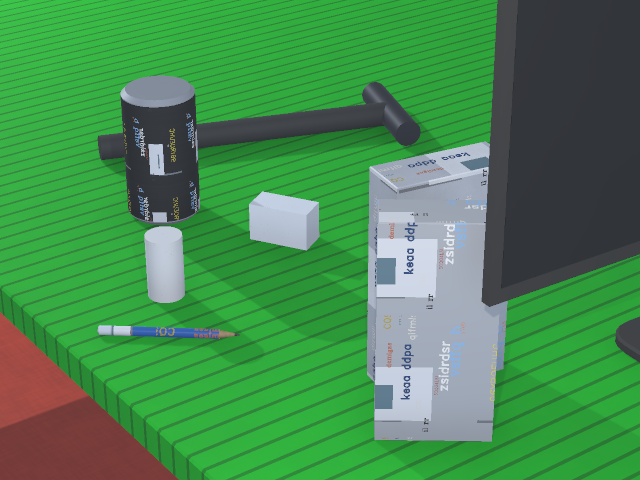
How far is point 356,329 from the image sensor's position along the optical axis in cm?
122.6

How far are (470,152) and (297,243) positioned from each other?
28.1cm

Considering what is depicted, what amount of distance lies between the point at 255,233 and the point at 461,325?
14.05 inches

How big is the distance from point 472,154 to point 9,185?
0.545m

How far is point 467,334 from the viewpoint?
3.435 feet

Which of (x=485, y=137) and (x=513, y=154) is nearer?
(x=513, y=154)

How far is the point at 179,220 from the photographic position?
138.8cm

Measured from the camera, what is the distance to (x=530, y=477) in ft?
3.449

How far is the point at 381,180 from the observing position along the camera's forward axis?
1.072m

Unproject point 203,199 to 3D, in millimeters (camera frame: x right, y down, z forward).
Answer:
(-109, -38, 1436)

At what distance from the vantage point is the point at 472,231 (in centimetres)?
101.0

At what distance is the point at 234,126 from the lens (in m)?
1.530

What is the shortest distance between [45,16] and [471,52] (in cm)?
53.0

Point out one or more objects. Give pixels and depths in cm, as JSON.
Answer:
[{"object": "cylinder", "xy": [164, 264], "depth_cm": 124.7}, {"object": "block", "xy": [284, 220], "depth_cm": 134.1}]

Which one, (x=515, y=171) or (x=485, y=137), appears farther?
(x=485, y=137)

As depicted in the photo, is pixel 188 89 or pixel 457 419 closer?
pixel 457 419

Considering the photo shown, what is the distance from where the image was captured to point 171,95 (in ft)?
4.404

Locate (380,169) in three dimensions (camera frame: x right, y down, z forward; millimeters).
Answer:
(43, -50, 1079)
